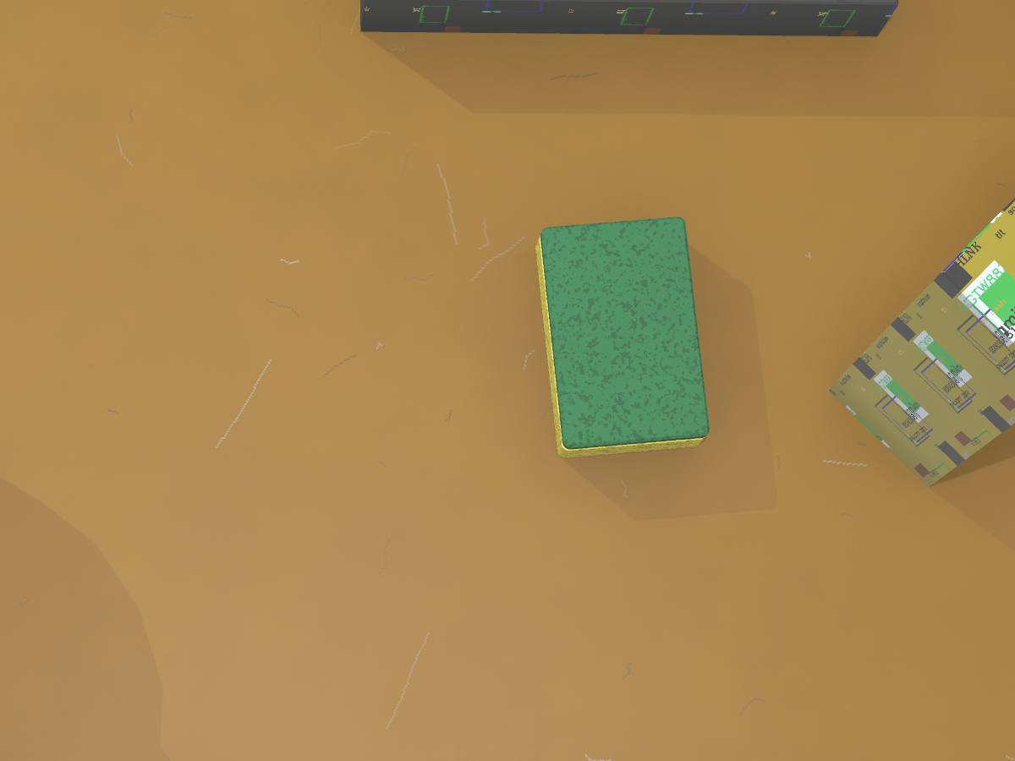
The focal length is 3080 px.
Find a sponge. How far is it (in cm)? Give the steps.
Location: (622, 336)
Endpoints: (610, 222), (634, 451)
Size in pixels = √((634 - 610)² + (451 - 222)²) = 230 px
Real size ≈ 9.3 cm
Distance from the camera = focal length × real size / size in pixels = 3080 × 9.3 / 230 = 124.5 cm
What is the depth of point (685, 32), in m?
1.281
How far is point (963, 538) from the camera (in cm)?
125.3
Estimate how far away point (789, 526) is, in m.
1.247
